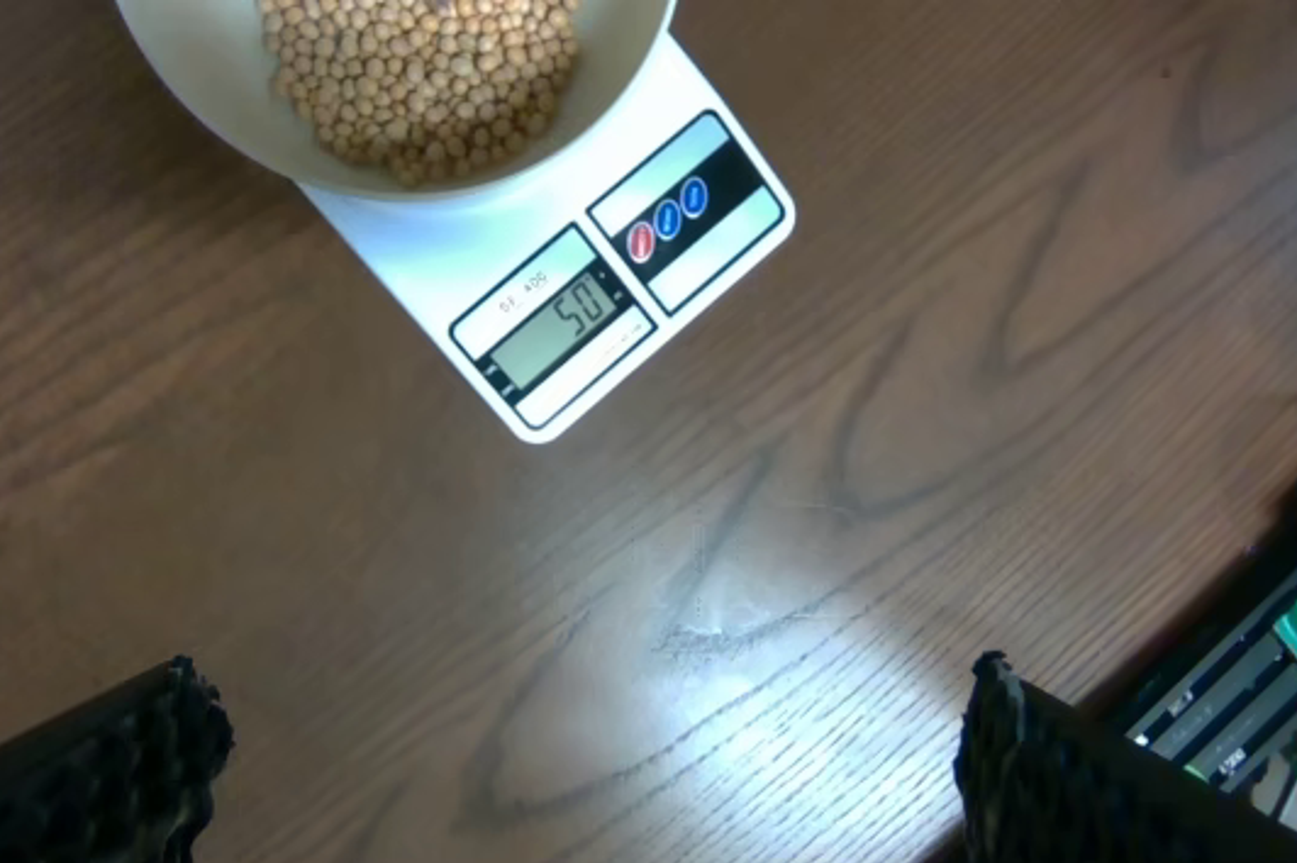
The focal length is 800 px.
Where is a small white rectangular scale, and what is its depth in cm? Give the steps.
Location: (557, 271)
Opposite edges: (419, 323), (703, 80)
Size in the image = sqrt((703 - 419)^2 + (323 - 80)^2) = 374 px
Real size ≈ 15.0 cm
Distance = focal length * real size / size in the image = 800 * 15.0 / 374 = 32.1 cm
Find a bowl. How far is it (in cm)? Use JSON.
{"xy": [210, 45], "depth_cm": 25.2}
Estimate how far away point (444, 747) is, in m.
0.338
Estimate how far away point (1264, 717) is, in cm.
36.7
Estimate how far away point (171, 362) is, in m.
0.320
